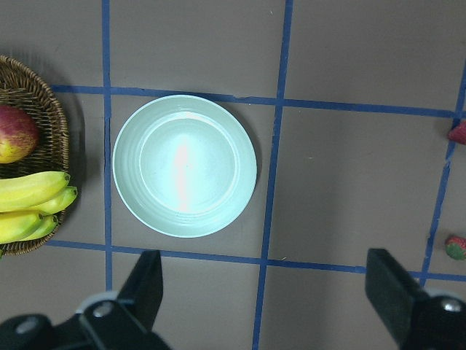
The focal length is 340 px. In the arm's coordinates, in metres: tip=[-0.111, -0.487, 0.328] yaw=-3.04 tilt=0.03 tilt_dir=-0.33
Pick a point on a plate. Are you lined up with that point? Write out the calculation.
Plate: at (185, 167)
Where the gripper would land: (259, 156)
Error right in the picture ≈ -0.105 m
Error up in the picture ≈ -0.012 m
Picture right, in the arm's axes = (cos(yaw), sin(yaw)) = (cos(-3.04), sin(-3.04)) = (-0.995, -0.101)
Picture up, in the arm's axes = (-sin(yaw), cos(yaw)) = (0.101, -0.995)
Move = error right × picture right + error up × picture up = -0.105 × (-0.995, -0.101) + (-0.012) × (0.101, -0.995) = (0.103, 0.023) m
Target = tip + move = (-0.111, -0.487) + (0.103, 0.023) = (-0.008, -0.464) m
Length of the move = √(0.103² + 0.023²) = 0.106 m
Lined up (within 0.02 m)? 0.106 ≥ 0.02, so no
